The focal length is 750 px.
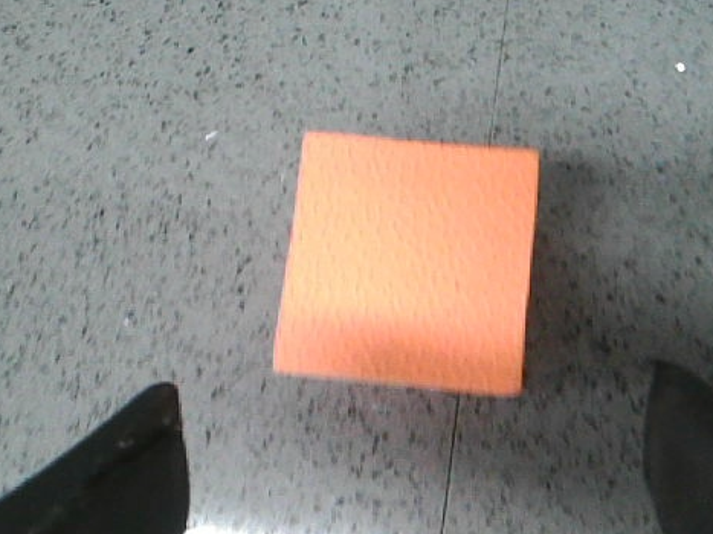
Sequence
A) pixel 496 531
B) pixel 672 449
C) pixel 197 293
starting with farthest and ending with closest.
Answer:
pixel 197 293 > pixel 496 531 > pixel 672 449

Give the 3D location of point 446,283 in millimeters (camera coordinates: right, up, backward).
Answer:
(22, -4, -183)

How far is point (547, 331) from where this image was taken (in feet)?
0.780

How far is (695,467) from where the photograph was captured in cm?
9.6

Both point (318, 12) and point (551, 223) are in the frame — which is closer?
point (551, 223)

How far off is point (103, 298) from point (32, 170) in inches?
2.07

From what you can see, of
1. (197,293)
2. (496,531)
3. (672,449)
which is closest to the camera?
(672,449)

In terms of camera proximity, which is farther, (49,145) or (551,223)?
(49,145)

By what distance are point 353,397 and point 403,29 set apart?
12.8cm

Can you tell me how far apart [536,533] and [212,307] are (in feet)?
0.402

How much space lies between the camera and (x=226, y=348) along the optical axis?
0.812ft

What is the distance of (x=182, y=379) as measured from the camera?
0.810 feet

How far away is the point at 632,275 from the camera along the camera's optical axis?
0.238m

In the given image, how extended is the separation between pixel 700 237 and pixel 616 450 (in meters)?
0.073

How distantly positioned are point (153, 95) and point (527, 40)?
0.132m

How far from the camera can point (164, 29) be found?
0.270 meters

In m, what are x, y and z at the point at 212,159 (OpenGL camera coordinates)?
(-0.049, 0.037, -0.259)

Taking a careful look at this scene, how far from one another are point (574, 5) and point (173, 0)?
0.143 m

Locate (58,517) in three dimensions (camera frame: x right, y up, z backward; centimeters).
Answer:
(-3.0, -2.6, -8.1)

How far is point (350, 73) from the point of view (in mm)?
260

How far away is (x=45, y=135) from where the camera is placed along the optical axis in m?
0.267

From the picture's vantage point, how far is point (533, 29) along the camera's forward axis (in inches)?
10.07
